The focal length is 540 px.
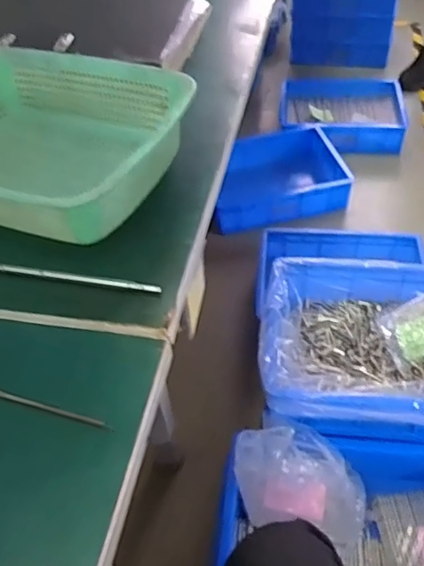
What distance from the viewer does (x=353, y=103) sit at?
1708 mm

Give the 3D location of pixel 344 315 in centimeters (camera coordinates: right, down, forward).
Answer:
(25.6, 6.0, 104.2)

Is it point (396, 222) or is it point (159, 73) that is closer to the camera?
point (159, 73)

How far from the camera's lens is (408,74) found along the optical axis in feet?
5.919

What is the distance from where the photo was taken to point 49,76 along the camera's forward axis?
57.7cm

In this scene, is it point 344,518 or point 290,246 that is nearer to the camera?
point 344,518

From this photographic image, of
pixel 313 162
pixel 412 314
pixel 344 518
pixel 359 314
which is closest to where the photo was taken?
pixel 344 518

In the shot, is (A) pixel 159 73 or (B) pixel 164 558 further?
(B) pixel 164 558

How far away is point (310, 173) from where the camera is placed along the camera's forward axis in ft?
5.546

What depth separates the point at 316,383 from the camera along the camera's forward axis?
94.6cm

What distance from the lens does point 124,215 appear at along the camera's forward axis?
19.26 inches

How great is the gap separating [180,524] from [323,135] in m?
1.108

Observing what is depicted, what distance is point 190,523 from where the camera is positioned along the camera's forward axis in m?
1.056

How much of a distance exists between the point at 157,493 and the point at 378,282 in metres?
0.585

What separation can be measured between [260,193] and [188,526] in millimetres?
804

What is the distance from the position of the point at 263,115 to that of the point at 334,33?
0.394 m

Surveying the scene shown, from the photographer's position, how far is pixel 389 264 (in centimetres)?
100.5

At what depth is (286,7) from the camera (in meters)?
2.045

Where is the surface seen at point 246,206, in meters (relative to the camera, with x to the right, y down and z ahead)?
(0.092, -0.201, 1.397)

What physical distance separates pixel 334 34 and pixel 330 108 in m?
0.405

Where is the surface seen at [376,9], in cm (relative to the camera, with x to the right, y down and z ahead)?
(57.6, -95.8, 182.3)

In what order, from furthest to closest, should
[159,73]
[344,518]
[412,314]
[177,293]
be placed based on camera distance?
[412,314] → [344,518] → [159,73] → [177,293]

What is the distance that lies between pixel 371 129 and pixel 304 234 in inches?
21.02
